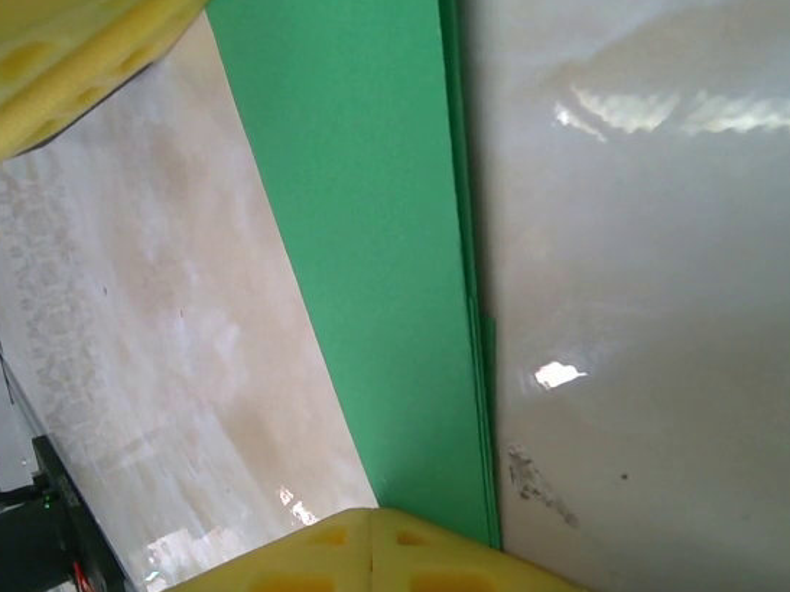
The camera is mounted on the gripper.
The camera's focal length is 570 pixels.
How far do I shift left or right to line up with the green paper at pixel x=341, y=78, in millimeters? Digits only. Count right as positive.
-4
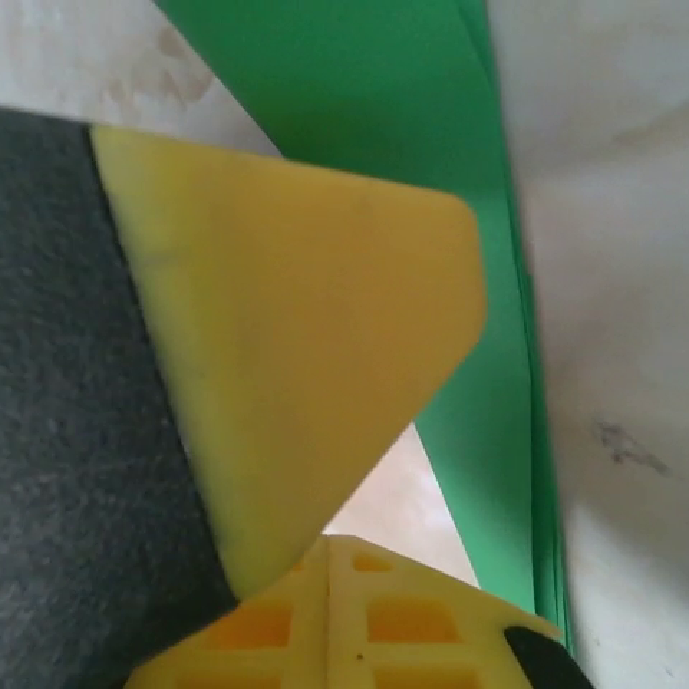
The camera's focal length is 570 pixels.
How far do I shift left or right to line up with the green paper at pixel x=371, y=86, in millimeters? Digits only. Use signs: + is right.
+7
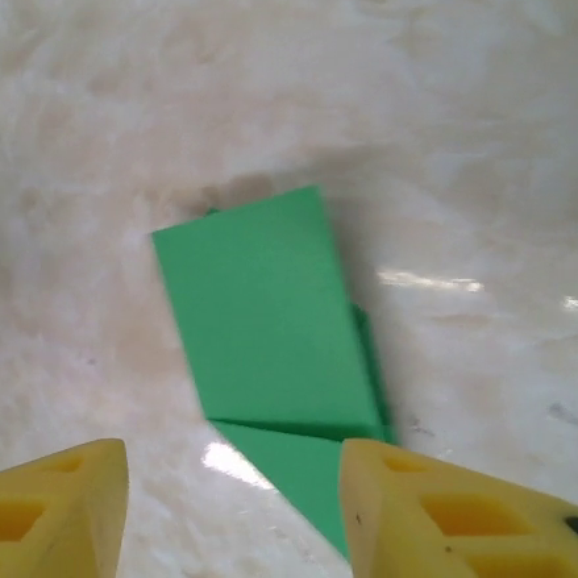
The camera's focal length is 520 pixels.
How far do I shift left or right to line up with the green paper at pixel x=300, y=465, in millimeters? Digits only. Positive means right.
+29
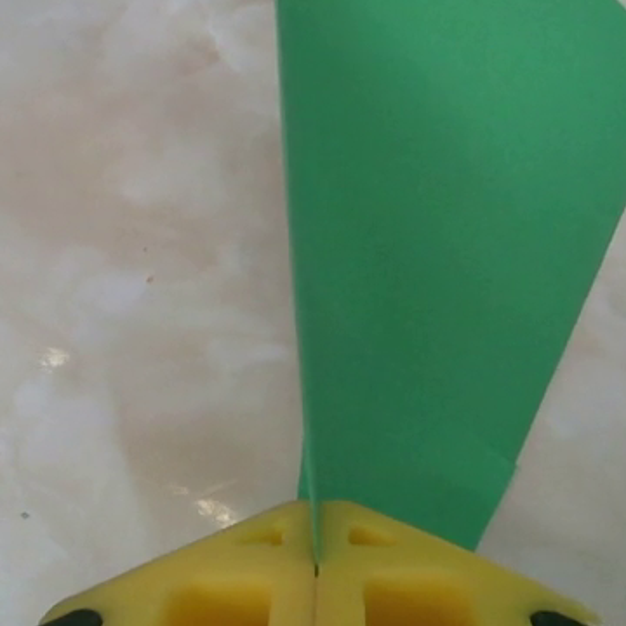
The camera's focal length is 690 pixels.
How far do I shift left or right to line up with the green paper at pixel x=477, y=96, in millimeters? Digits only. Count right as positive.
+37
